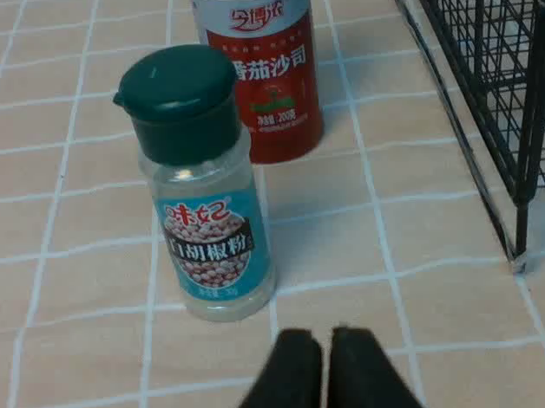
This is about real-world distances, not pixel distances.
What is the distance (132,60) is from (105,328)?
19.3cm

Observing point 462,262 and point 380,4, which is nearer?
point 462,262

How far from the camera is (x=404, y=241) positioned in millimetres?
317

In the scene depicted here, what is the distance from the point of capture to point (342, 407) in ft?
0.317

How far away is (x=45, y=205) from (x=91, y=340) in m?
0.088

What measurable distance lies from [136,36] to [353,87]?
0.144 m

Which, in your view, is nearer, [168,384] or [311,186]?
[168,384]

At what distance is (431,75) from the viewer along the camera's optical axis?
399 mm

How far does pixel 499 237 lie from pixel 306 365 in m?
0.228

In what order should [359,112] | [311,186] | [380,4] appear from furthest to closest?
1. [380,4]
2. [359,112]
3. [311,186]

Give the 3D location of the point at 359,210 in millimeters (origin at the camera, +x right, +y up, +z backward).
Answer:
(37, -3, -334)

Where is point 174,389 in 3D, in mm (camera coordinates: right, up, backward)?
(-35, -66, -281)

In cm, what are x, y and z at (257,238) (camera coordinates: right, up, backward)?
(-0.5, -1.3, -28.5)

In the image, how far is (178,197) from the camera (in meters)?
0.256

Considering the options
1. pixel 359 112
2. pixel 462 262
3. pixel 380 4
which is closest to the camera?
pixel 462 262

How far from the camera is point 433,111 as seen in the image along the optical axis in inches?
14.85

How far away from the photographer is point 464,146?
35.2cm

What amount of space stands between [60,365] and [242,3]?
155 mm

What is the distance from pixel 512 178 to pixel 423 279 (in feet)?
0.174

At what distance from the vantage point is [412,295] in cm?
29.6

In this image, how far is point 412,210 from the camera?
12.97 inches

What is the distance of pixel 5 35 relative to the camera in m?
0.487

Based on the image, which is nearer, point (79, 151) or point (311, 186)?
point (311, 186)
